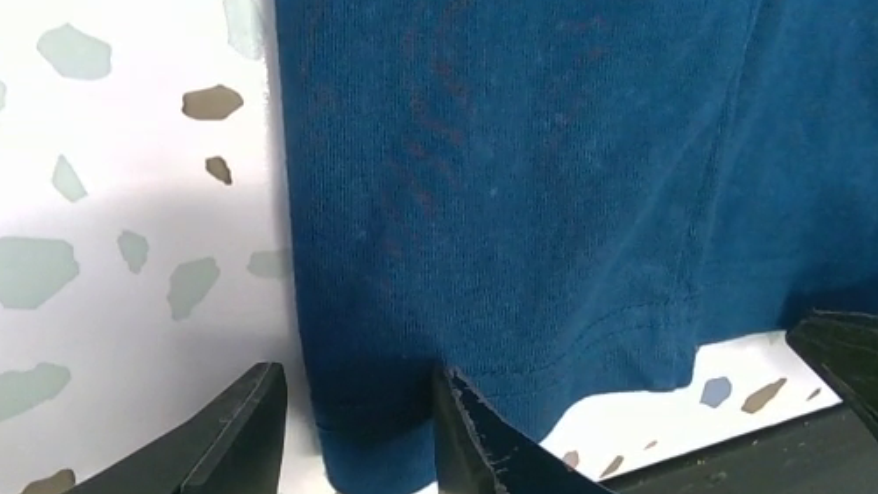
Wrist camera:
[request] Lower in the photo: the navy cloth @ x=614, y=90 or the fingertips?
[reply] the fingertips
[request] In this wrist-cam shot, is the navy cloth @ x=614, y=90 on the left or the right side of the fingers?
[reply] right
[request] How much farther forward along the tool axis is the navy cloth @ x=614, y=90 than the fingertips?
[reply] about 1.6 in
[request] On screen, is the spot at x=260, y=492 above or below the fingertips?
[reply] below
